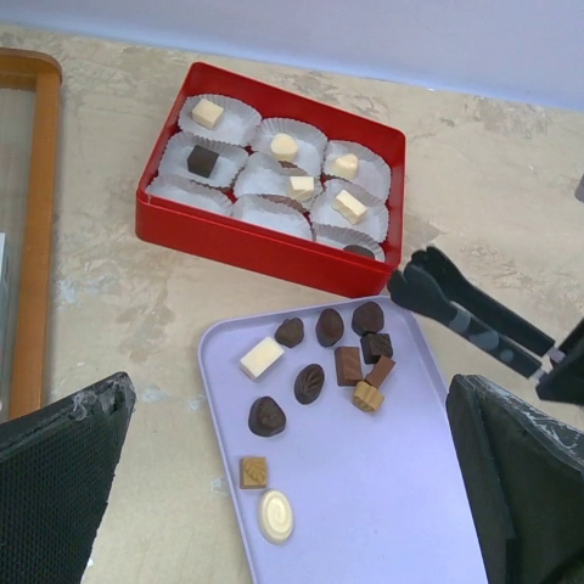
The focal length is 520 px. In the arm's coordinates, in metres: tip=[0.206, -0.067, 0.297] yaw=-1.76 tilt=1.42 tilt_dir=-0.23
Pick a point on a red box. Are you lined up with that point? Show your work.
Red box: pixel (268, 256)
Going straight down, the gripper lands at: (201, 540)
Offset right in the picture ≈ 0.026 m
Offset up in the picture ≈ 0.241 m
Picture right, in the arm's axes = (cos(yaw), sin(yaw)) = (cos(-1.76), sin(-1.76)) = (-0.188, -0.982)
Picture up, in the arm's axes = (-sin(yaw), cos(yaw)) = (0.982, -0.188)
Move = offset right * picture right + offset up * picture up = 0.026 * (-0.188, -0.982) + 0.241 * (0.982, -0.188) = (0.232, -0.071) m
Target = tip + move = (0.206, -0.067) + (0.232, -0.071) = (0.438, -0.138) m
Distance to move = sqrt(0.232^2 + (-0.071)^2) = 0.243 m
Lined up (within 0.02 m)? 0.243 >= 0.02, so no
